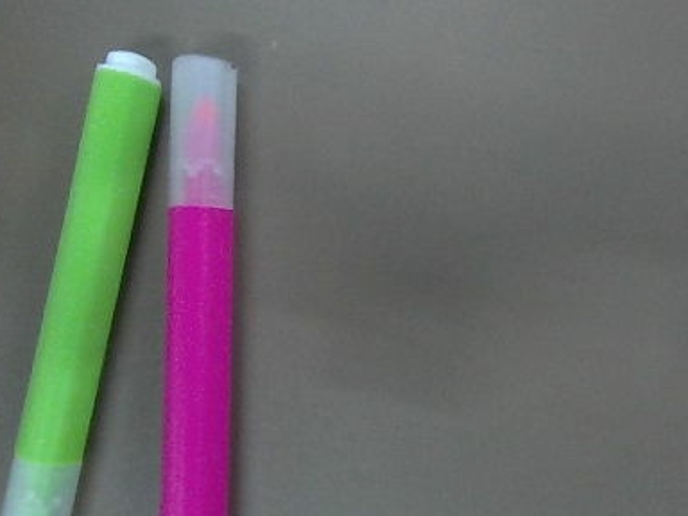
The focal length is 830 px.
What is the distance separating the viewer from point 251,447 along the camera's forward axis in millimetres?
207

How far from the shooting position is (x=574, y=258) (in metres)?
0.205

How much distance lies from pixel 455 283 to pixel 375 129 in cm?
4.4

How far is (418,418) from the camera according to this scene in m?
0.205

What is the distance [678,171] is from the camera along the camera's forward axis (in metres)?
0.205

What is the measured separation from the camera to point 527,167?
0.679ft

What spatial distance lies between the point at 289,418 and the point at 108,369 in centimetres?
4.6

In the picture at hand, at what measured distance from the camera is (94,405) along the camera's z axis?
203mm

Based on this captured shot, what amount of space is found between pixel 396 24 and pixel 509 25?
29mm

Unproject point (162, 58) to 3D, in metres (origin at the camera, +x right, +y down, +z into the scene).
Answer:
(-0.046, -0.050, 0.215)

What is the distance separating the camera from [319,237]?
0.687 feet

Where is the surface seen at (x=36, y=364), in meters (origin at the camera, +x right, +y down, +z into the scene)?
(-0.071, 0.025, 0.199)

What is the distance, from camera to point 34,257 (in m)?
0.213

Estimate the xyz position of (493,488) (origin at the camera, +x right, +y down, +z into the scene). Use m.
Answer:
(0.037, 0.057, 0.202)

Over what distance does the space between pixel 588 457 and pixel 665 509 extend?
2.3 cm

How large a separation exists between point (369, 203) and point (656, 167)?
0.239ft

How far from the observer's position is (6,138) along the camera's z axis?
21.6cm

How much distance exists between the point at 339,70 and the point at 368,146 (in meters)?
0.020
